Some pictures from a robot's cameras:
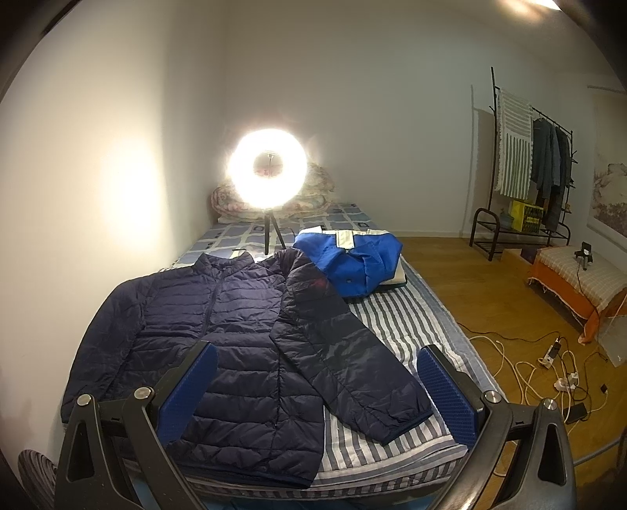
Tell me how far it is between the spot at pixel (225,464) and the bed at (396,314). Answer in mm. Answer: 515
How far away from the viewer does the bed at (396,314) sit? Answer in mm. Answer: 595
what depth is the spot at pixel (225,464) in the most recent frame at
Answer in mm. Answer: 248
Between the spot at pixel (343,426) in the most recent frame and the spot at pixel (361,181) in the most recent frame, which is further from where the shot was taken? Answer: spot at pixel (361,181) in the most recent frame
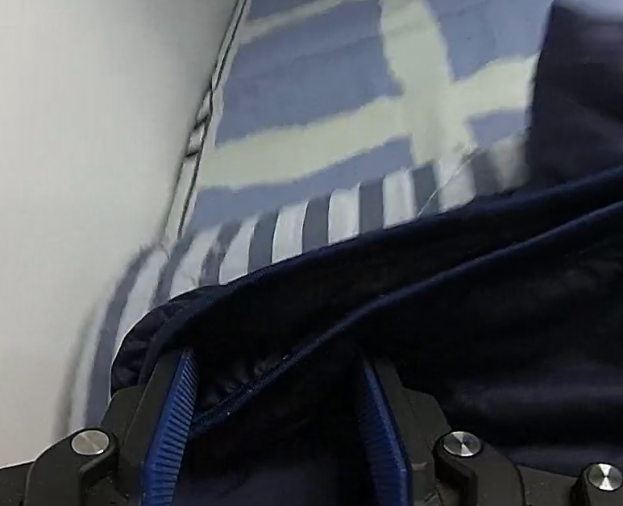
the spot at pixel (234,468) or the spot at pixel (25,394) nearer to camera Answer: spot at pixel (234,468)
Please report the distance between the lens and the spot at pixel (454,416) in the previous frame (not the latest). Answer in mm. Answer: 76
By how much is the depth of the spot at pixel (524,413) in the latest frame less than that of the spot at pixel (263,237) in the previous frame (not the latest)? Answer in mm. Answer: 1044
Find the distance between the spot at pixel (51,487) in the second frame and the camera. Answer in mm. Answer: 62
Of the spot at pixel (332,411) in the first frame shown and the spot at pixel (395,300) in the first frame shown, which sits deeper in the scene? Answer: spot at pixel (395,300) in the first frame shown
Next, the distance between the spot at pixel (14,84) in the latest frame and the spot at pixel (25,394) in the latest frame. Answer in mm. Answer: 144
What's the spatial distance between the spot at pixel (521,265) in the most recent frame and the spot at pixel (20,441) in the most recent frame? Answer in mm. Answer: 194
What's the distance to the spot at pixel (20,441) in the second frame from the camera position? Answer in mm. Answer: 170
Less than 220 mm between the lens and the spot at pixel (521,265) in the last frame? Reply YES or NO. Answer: YES.
